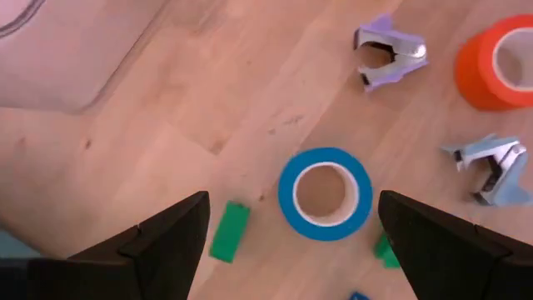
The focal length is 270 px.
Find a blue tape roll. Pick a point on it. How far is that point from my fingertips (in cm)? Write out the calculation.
Where the fingertips would meet: at (293, 199), depth ≈ 11.0 cm
Blue tape roll: at (330, 157), depth ≈ 17.7 cm
Forward = object depth − fingertip depth = 17.7 − 11.0 = 6.7 cm
Right of the fingertips ≈ 3.0 cm
Down from the fingertips ≈ -1.6 cm
Straight-line distance = √(forward² + right² + down²) = √(6.7² + 3.0² + (-1.6)²) = 7.5 cm
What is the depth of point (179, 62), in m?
0.206
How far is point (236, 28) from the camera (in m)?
0.207
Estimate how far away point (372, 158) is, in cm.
20.1
